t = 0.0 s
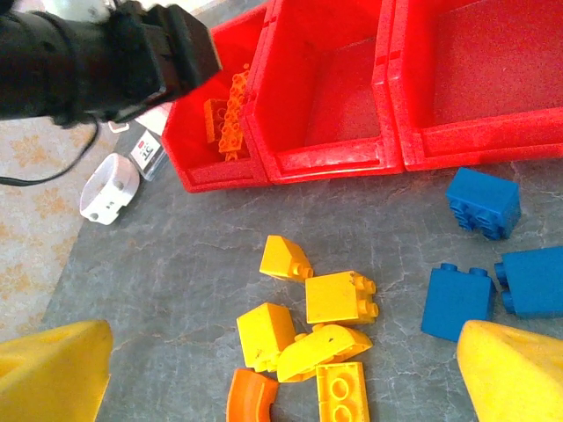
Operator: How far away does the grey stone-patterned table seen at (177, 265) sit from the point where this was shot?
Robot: about 0.394m
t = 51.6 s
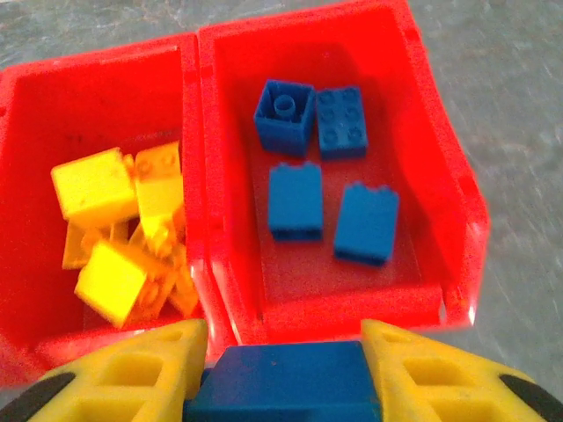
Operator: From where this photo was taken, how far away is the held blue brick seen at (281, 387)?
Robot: about 0.072m
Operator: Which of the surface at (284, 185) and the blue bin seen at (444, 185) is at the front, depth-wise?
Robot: the blue bin seen at (444, 185)
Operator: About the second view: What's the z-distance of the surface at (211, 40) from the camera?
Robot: about 0.194m
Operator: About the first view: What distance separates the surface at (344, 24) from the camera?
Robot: about 0.338m
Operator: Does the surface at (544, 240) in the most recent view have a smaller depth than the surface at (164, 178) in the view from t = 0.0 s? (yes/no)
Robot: yes
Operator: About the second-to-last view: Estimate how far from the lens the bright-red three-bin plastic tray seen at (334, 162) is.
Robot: about 0.272m
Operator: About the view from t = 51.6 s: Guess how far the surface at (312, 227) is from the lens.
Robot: about 0.196m
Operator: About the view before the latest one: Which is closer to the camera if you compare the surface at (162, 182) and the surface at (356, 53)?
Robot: the surface at (356, 53)
